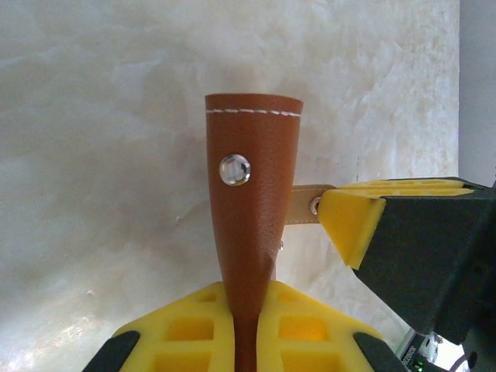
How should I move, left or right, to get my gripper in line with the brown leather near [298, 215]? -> right
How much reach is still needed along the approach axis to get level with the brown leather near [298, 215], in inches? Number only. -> 3
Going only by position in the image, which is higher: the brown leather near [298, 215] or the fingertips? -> the brown leather near [298, 215]
